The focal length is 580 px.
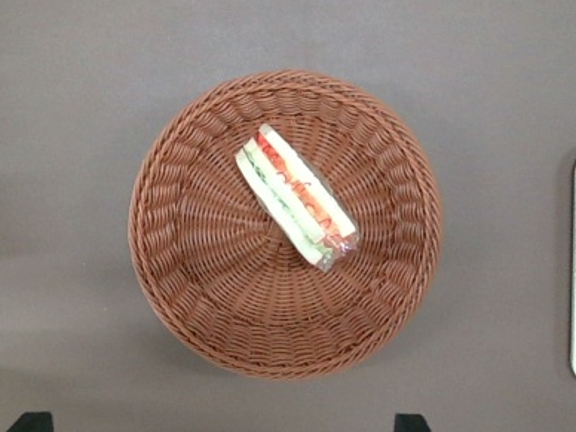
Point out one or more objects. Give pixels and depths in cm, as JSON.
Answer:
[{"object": "sandwich", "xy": [297, 195], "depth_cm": 49.4}, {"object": "round reddish-brown basket", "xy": [195, 282], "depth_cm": 58.6}]

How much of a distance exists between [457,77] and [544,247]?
0.198m

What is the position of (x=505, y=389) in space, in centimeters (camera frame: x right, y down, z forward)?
(23.6, 18.9, 62.4)

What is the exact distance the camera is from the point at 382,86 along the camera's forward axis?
22.87 inches

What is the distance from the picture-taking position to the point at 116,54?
1.871 feet

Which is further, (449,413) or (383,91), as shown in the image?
(449,413)

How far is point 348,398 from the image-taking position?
0.622 m

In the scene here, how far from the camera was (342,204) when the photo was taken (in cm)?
57.4

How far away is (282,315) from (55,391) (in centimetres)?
26.4

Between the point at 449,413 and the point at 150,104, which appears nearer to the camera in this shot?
the point at 150,104

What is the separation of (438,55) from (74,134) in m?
0.372

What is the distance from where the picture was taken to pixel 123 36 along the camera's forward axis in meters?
0.568

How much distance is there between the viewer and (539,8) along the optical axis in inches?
22.65

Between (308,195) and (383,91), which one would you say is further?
(383,91)

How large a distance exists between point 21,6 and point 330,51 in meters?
0.306

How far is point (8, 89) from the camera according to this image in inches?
22.52

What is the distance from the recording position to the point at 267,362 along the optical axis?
0.567 meters

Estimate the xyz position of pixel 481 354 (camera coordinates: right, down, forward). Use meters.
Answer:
(0.208, 0.149, 0.619)
